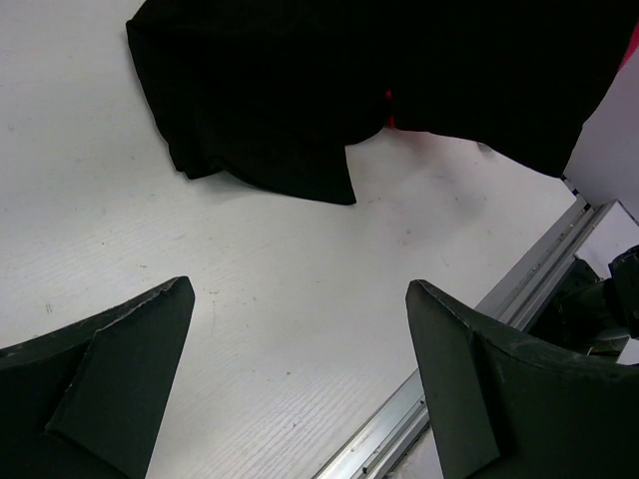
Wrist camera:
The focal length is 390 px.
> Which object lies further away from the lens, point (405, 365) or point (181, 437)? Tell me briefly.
The more distant is point (405, 365).
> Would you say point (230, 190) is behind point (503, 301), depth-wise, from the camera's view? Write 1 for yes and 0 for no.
0
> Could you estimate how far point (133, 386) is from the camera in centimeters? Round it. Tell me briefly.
About 10 cm.
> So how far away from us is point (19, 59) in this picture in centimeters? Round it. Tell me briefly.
I'd estimate 33 cm.
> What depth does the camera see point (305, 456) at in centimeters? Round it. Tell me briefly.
Looks like 29 cm.
